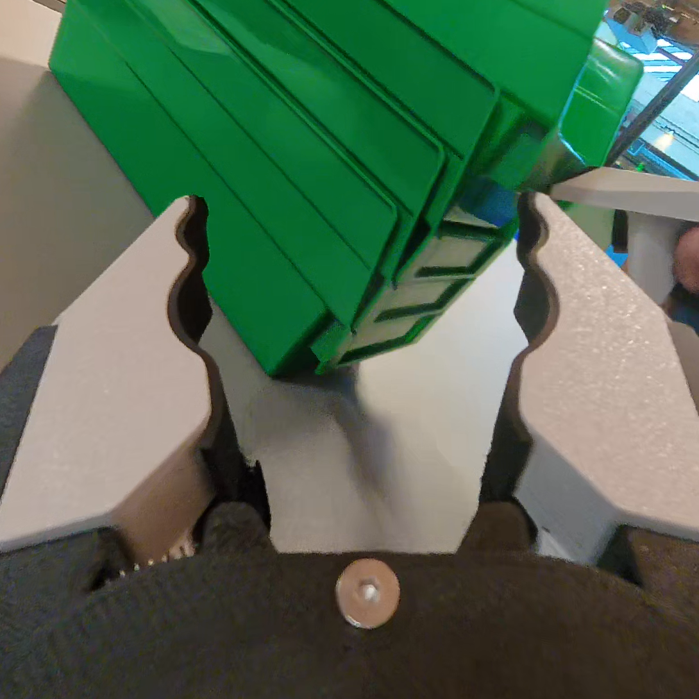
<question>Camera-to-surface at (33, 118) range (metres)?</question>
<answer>0.265 meters from the camera.</answer>
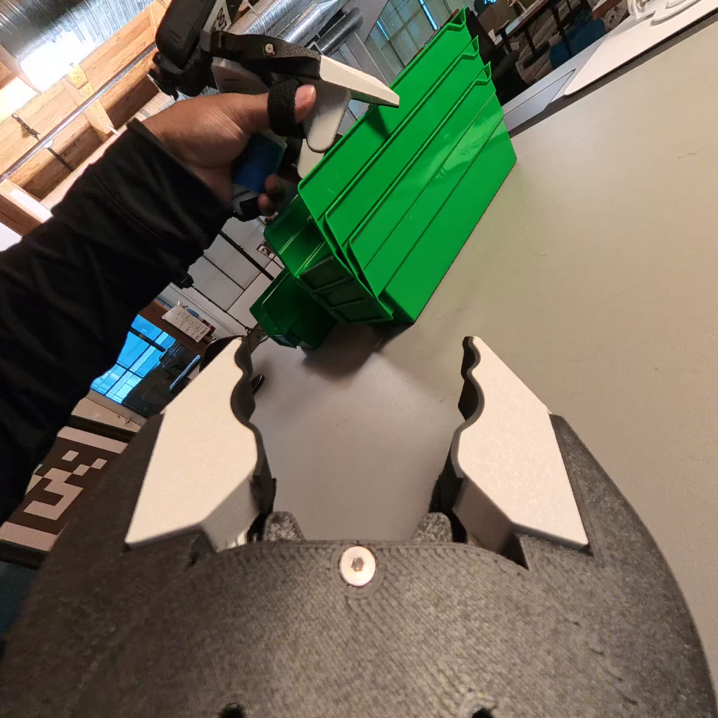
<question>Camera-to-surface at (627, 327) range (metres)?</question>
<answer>0.147 meters from the camera.</answer>
